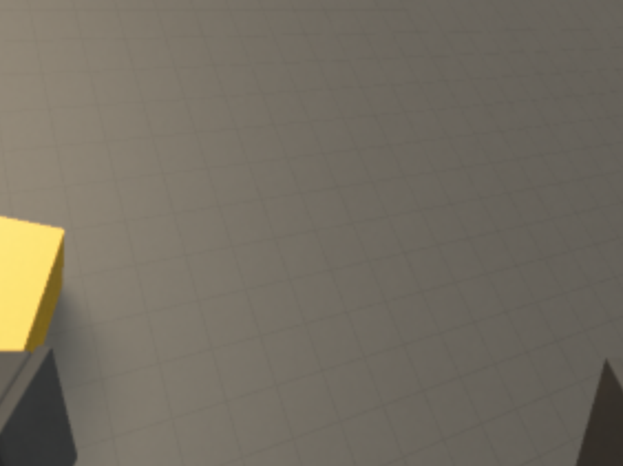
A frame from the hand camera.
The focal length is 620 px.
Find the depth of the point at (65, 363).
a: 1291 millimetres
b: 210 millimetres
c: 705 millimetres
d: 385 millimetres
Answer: b
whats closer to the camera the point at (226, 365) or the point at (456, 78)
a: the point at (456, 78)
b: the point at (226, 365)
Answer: b
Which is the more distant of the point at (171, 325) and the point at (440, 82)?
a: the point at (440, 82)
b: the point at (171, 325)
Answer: a
